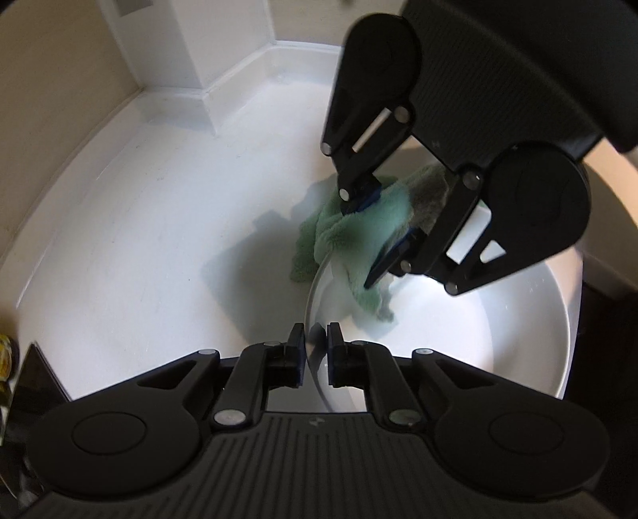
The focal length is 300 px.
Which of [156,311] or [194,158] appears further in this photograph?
[194,158]

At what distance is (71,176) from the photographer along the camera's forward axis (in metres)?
0.36

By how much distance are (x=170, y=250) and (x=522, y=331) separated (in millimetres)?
362

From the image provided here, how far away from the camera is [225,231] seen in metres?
0.32

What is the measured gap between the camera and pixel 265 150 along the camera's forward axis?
384 mm

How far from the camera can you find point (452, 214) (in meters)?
0.12

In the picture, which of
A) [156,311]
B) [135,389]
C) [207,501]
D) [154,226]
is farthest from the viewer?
[154,226]

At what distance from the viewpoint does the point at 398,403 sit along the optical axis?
6.8 cm

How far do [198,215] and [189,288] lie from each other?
9.8 centimetres

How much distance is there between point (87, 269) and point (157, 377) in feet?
1.15

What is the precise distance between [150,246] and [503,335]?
381 mm

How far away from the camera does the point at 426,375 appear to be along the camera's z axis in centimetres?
8.2

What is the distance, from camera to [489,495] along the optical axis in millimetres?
34

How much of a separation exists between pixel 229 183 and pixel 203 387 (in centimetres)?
32.4

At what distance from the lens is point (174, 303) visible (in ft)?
0.94

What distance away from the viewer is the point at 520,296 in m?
0.19

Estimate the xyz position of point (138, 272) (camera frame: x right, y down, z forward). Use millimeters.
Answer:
(-216, 10, 307)

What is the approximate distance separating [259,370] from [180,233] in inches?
11.39

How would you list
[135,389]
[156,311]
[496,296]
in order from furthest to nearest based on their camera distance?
1. [156,311]
2. [496,296]
3. [135,389]

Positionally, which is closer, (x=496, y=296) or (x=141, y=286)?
(x=496, y=296)

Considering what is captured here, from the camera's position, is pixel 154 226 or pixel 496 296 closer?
pixel 496 296

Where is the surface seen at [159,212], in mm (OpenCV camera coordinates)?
(-212, -68, 348)

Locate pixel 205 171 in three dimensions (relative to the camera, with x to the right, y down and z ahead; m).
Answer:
(-0.160, -0.127, 0.377)
